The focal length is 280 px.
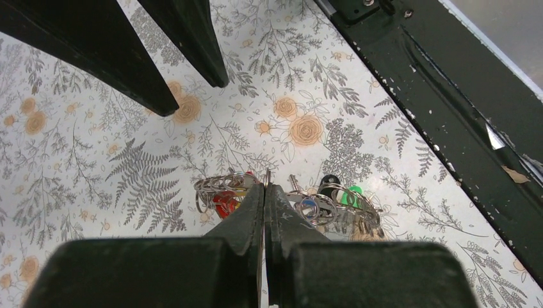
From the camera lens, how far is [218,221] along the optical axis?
334 millimetres

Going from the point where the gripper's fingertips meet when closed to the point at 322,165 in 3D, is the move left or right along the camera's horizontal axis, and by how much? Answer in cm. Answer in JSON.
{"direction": "right", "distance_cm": 6.1}

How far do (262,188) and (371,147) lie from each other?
0.741ft

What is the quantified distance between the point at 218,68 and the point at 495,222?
311 mm

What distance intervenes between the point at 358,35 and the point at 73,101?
44.2 cm

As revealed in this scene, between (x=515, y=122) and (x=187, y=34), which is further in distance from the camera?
(x=515, y=122)

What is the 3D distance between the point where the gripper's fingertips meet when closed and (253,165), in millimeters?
196

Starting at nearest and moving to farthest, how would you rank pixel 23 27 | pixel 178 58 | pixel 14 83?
pixel 23 27 → pixel 178 58 → pixel 14 83

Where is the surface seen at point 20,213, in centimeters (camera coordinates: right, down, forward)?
(-36.8, 8.2, 39.7)

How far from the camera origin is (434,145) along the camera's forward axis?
12.09 inches

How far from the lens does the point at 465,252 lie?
274 mm

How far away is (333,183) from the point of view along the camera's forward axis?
309 millimetres

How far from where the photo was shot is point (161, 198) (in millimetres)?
357

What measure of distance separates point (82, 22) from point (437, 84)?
0.349 metres

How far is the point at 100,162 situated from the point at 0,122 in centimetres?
22.3

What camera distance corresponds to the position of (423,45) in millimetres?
336

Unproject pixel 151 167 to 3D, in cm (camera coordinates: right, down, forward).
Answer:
(-16.5, 1.5, 37.2)

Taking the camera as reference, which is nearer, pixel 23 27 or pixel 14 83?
pixel 23 27

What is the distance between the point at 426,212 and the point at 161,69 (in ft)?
1.322

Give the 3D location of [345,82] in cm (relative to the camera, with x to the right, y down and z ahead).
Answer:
(9.2, -9.4, 34.9)

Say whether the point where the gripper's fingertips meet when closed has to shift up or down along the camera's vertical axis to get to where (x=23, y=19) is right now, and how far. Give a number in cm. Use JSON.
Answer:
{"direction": "up", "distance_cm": 6.2}

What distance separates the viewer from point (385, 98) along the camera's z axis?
333mm

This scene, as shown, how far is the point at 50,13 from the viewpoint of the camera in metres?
0.090

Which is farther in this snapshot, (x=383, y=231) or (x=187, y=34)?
(x=383, y=231)

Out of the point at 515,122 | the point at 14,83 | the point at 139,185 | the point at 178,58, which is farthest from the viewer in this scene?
the point at 14,83

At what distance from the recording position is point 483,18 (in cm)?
33.2

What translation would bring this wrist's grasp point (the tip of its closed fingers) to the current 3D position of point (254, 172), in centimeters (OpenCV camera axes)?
(-2.0, 0.1, 19.2)
